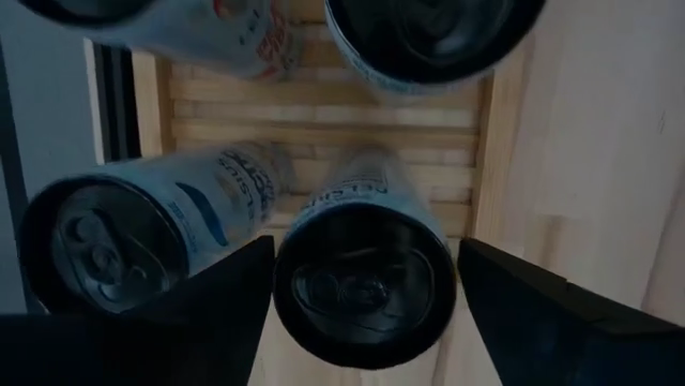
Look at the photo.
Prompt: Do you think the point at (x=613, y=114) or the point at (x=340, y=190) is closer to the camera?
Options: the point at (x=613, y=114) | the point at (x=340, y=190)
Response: the point at (x=340, y=190)

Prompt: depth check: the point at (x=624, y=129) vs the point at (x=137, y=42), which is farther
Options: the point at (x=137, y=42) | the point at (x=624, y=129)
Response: the point at (x=624, y=129)

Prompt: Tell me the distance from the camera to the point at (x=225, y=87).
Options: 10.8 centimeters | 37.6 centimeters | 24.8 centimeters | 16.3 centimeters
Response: 24.8 centimeters

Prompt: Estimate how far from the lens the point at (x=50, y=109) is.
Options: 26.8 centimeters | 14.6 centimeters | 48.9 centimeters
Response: 26.8 centimeters

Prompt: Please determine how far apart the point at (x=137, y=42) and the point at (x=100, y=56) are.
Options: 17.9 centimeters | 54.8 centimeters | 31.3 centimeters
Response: 17.9 centimeters

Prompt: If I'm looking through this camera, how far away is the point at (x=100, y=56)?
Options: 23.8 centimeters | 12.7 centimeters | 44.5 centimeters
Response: 23.8 centimeters

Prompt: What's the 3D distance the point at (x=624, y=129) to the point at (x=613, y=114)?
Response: 1.3 centimeters

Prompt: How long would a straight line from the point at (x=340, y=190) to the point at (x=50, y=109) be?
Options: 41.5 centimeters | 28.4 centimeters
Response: 28.4 centimeters

